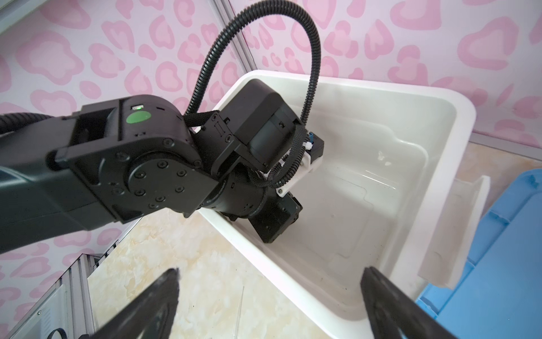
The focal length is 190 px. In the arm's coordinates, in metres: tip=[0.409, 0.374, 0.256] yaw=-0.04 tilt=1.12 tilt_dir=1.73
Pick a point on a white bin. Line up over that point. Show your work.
White bin: at (394, 131)
Where the gripper would land: (301, 291)
Offset right in the picture ≈ 0.126 m
Offset up in the picture ≈ 0.162 m
Picture right, in the arm's axes = (cos(yaw), sin(yaw)) = (cos(-0.04), sin(-0.04)) = (0.999, -0.040)
Picture up, in the arm's axes = (-sin(yaw), cos(yaw)) = (0.040, 0.999)
Move = offset right × picture right + offset up × picture up = 0.126 × (0.999, -0.040) + 0.162 × (0.040, 0.999) = (0.132, 0.157) m
Target = tip + move = (0.409, 0.374) + (0.132, 0.157) = (0.541, 0.531) m
Length of the move = √(0.132² + 0.157²) = 0.205 m
Lined up already (within 0.02 m)? 0.205 ≥ 0.02, so no
